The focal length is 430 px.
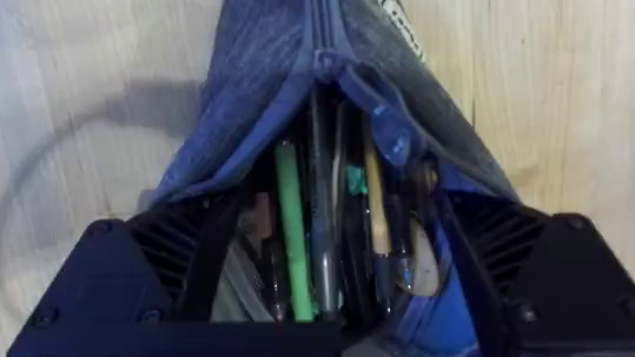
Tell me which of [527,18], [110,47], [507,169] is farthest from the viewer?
[507,169]

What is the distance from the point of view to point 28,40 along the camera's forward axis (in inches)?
8.08

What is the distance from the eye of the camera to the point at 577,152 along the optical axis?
0.914 feet

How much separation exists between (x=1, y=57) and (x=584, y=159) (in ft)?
1.109

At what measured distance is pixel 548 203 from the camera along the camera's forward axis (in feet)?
0.927

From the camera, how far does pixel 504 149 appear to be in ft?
0.877

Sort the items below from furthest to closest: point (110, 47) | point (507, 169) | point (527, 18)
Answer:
point (507, 169)
point (527, 18)
point (110, 47)

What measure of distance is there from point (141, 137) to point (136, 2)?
6.6 centimetres

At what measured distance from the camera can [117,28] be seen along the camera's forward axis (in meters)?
0.211

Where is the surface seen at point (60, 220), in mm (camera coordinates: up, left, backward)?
(-22, 131, -227)

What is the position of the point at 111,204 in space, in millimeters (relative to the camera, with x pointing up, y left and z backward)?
(-13, 107, -230)

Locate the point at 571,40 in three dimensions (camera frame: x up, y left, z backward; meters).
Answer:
(0.086, -0.159, -0.259)

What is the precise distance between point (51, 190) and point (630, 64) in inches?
13.85

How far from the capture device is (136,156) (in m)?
0.227

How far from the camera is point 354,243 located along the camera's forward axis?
240 mm

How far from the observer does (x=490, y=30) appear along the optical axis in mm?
247

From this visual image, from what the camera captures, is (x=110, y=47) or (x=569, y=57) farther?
(x=569, y=57)

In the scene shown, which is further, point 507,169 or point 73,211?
point 507,169

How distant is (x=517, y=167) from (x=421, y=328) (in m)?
0.119

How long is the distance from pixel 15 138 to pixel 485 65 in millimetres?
254

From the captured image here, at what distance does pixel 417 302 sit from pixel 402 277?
0.64 inches

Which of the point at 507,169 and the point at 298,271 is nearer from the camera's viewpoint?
the point at 298,271

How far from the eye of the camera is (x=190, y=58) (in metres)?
0.220
